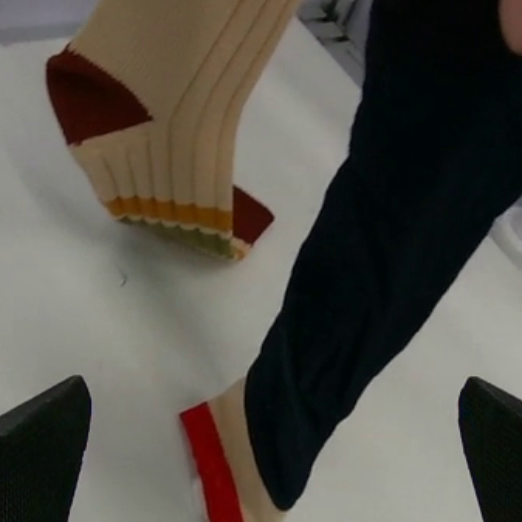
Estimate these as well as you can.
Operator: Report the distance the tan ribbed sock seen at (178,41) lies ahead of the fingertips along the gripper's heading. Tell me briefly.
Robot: About 155 millimetres along the axis.
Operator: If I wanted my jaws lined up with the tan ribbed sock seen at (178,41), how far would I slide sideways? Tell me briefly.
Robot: Roughly 38 millimetres left.
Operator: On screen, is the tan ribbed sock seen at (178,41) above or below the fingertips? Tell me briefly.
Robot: In the image, the tan ribbed sock seen at (178,41) is above the fingertips.
